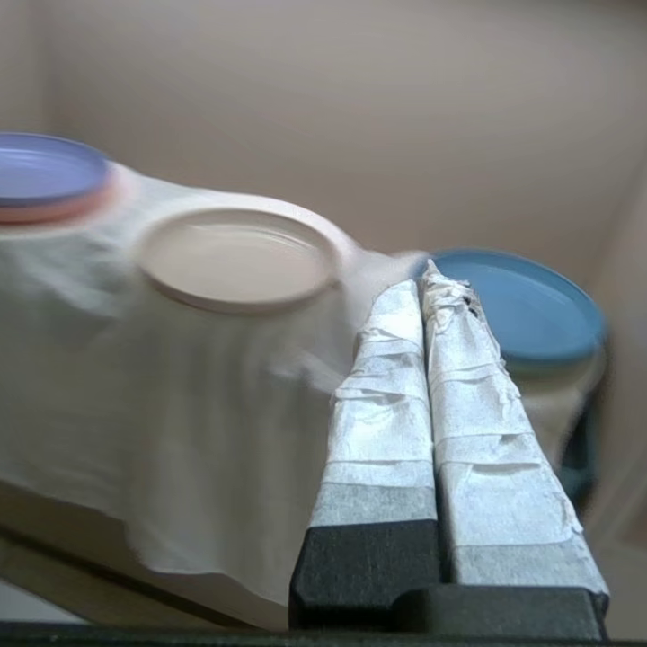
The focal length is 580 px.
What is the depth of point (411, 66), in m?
0.67
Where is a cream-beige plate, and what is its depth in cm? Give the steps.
Position in the image: (241, 261)
Opposite edges: (137, 261), (338, 261)
Span in the image = 338 − 137 = 201 px
Real span ≈ 20.0 cm
Depth = focal length × real span ÷ span in the image = 580 × 20.0 ÷ 201 = 57.7 cm
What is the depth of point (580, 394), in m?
0.52
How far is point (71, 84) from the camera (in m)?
0.80
